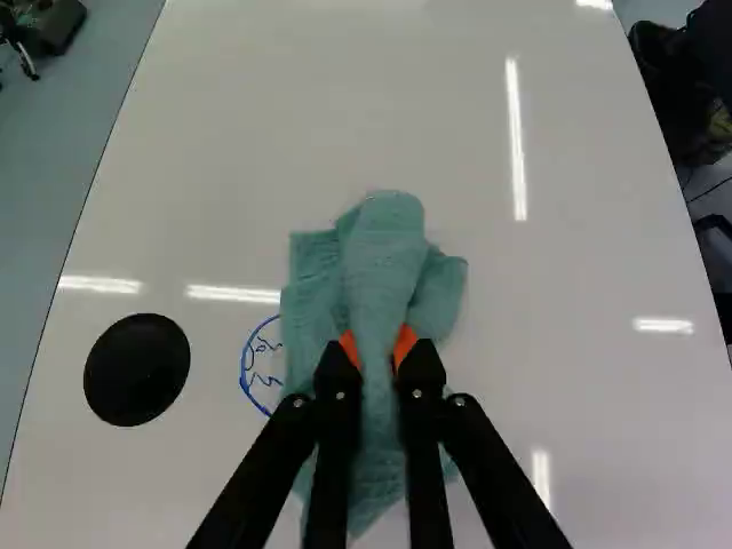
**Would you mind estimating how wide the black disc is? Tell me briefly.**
The real-world width of the black disc is close to 0.090 m.

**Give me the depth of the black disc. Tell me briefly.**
Along the camera's viewing axis, the black disc is 0.217 m out.

